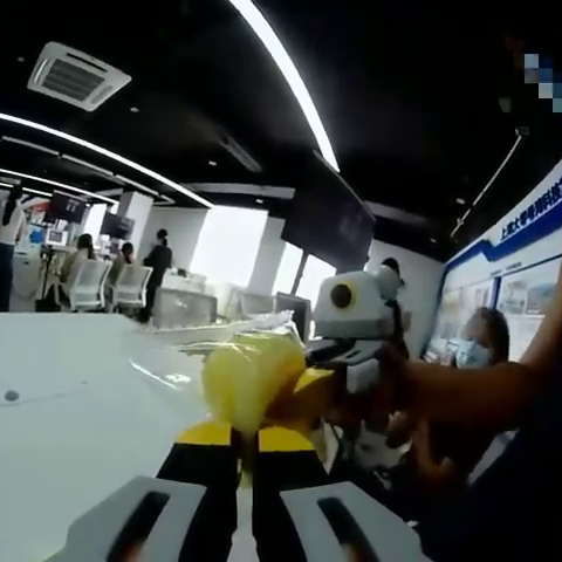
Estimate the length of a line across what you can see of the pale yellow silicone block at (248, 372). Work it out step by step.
True size ≈ 5.4 cm
Edges: (215, 415), (279, 335)
Size in pixels = √((279 - 215)² + (415 - 335)²) = 102 px
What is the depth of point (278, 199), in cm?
416.8
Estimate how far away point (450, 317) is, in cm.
223.0
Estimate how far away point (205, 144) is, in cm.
286.3
